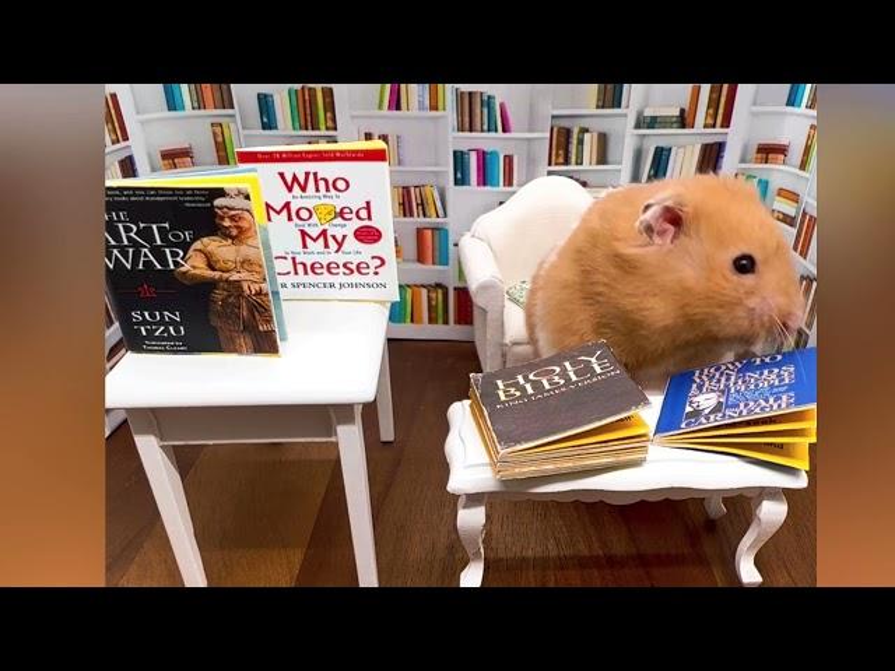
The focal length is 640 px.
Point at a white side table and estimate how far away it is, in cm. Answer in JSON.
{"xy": [618, 487], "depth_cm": 12.9}
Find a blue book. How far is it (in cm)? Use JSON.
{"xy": [746, 408], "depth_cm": 13.1}
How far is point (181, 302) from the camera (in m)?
0.130
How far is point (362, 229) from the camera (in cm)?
14.8
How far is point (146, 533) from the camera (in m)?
0.191
